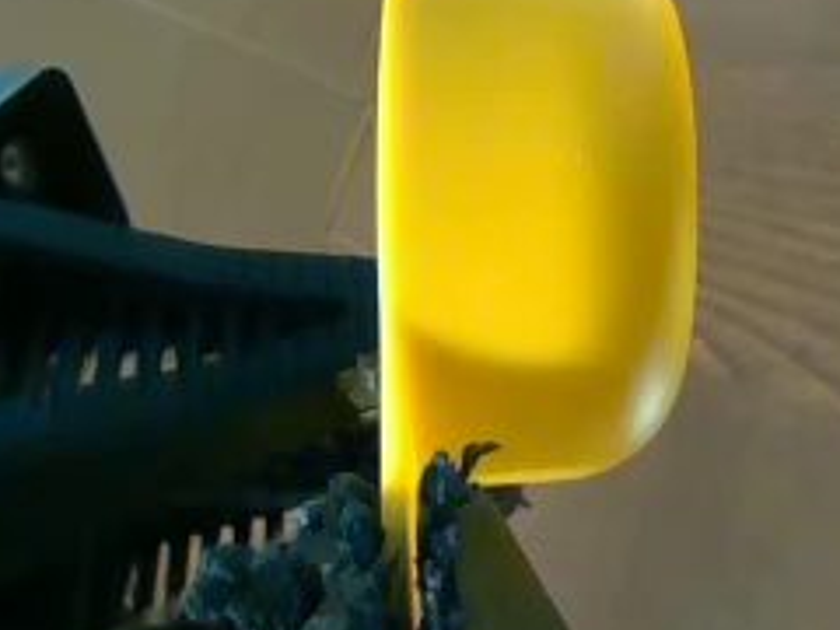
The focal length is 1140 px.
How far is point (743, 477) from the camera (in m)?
0.447
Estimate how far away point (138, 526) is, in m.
0.123
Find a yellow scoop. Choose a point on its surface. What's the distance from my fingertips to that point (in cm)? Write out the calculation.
Where the fingertips would meet: pixel (368, 596), depth: about 9.5 cm
Yellow scoop: pixel (533, 145), depth: about 10.4 cm
Ahead = object depth - fingertip depth = 10.4 - 9.5 = 0.9 cm
Right of the fingertips: about 1.5 cm
Down from the fingertips: about -3.8 cm
Straight-line distance = sqrt(ahead^2 + right^2 + down^2) = sqrt(0.9^2 + 1.5^2 + (-3.8)^2) = 4.2 cm
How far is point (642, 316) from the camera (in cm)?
10.5
